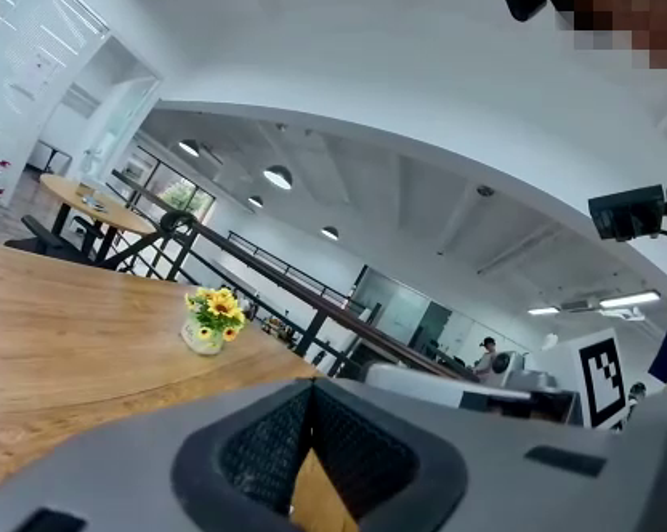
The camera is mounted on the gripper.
Query: How far would I have to move to get from the spot at pixel x=416, y=137 to the spot at pixel x=347, y=271 in a straight line? I need it in meters.
Result: ~4.64 metres
Query: please estimate depth for the spot at pixel x=278, y=358
I need it in meters.
Result: ~0.86 metres
Query: How far is the spot at pixel x=278, y=358 to the spot at pixel x=226, y=56? I need it in meters.
Result: ~3.34 metres
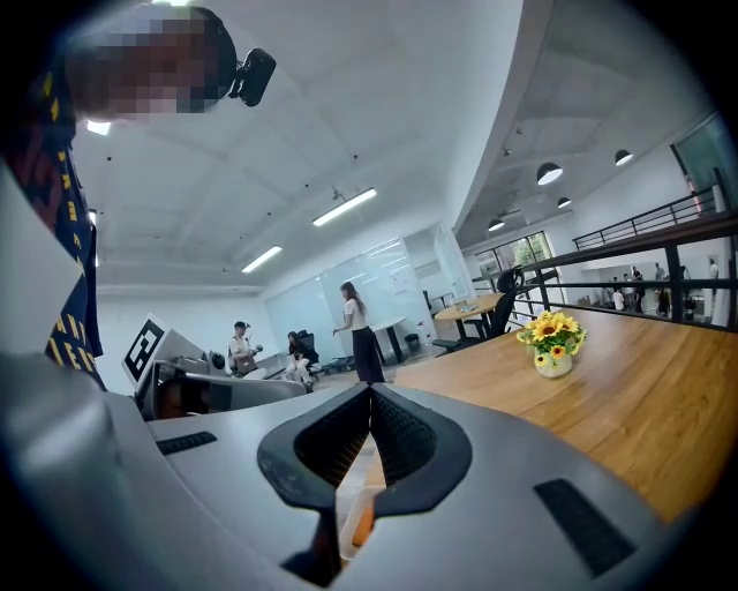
Query: How far would I have to move to get from the spot at pixel x=436, y=249 to the spot at pixel x=507, y=345 in a straight line? I need it in meters.
Result: ~3.89 metres
Query: please estimate depth for the spot at pixel x=437, y=208
I need it in meters.
Result: ~3.31 metres
Query: How far is the spot at pixel x=416, y=356 to the spot at pixel x=337, y=283? I need it in meters.
Result: ~2.38 metres
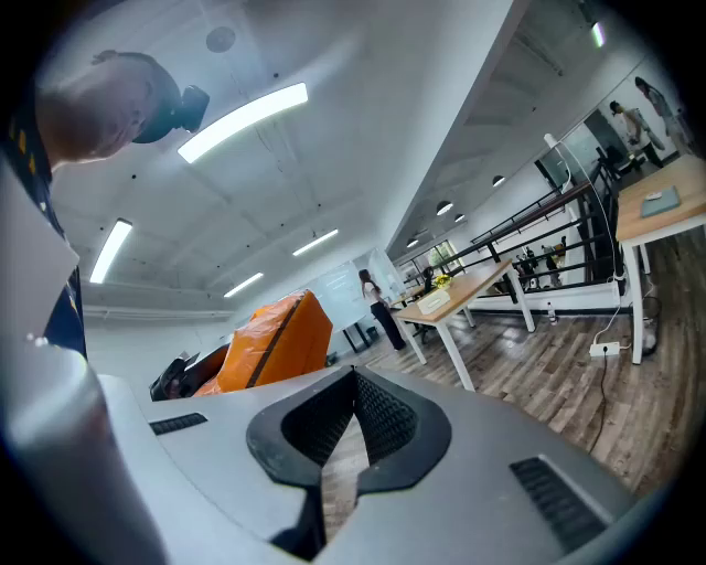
Query: How far would I have to move to get from the spot at pixel x=483, y=347 to the spot at pixel x=342, y=182 in a straight line? I need it in meters.
Result: ~3.98 metres
Query: please estimate depth for the spot at pixel x=349, y=185
I need it in meters.
Result: ~3.69 metres
Query: How far is the spot at pixel x=349, y=185 to the spot at pixel x=489, y=267? I need it in meters.
Result: ~3.51 metres
